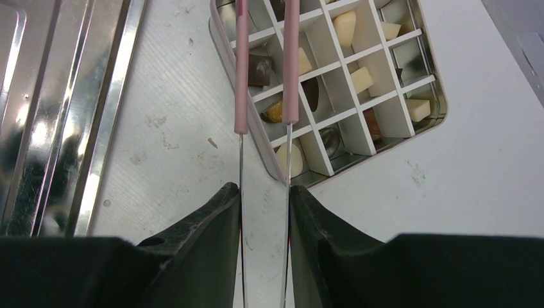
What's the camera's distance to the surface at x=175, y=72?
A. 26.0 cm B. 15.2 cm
A. 26.0 cm
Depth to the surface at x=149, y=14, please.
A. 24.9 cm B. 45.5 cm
A. 24.9 cm
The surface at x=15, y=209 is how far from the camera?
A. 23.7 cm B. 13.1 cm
A. 23.7 cm
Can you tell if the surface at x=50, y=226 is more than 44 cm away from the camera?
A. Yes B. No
B. No
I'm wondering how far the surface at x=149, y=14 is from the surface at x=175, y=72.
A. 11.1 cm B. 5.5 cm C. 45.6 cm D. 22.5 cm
B. 5.5 cm
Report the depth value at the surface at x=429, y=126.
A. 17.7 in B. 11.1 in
B. 11.1 in
